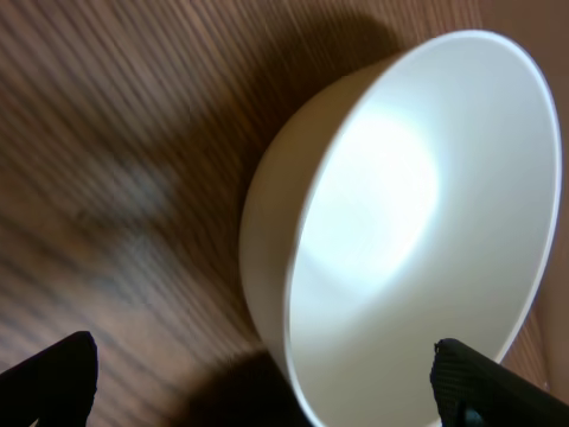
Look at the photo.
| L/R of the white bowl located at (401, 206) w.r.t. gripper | right |
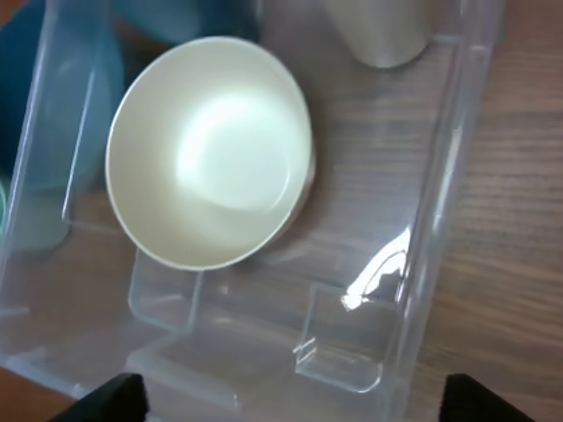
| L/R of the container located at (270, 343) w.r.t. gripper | left |
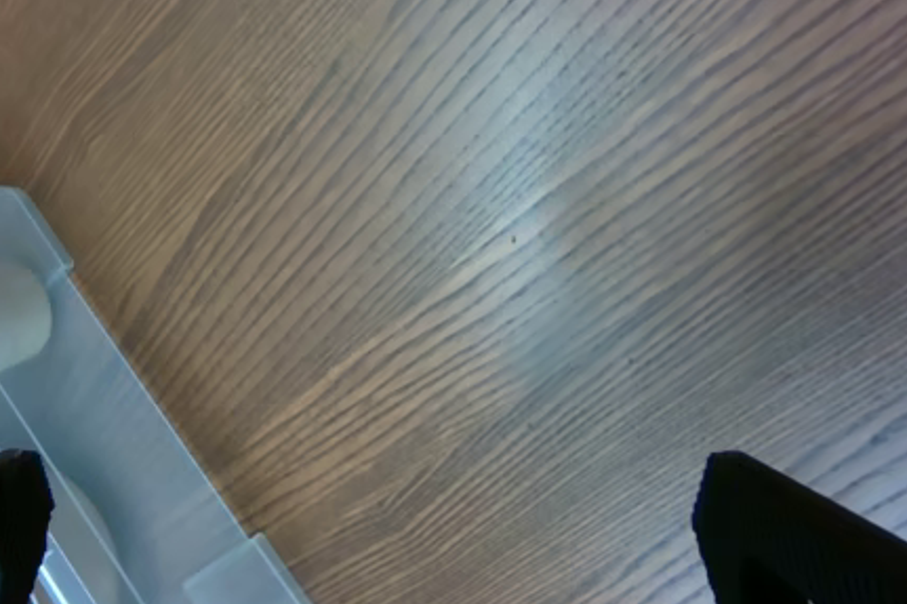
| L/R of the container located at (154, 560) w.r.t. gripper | left |
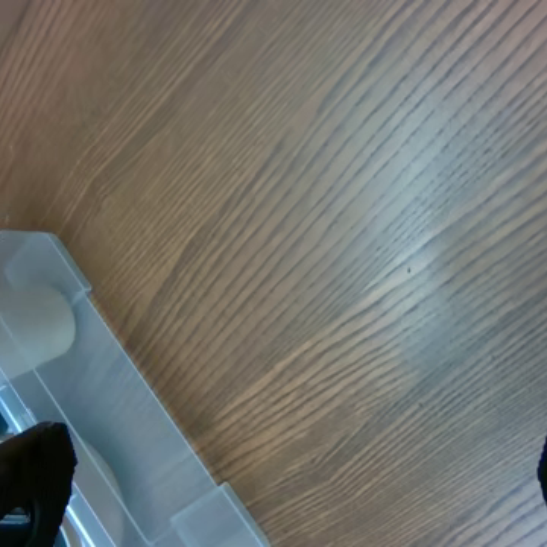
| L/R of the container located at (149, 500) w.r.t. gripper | left |
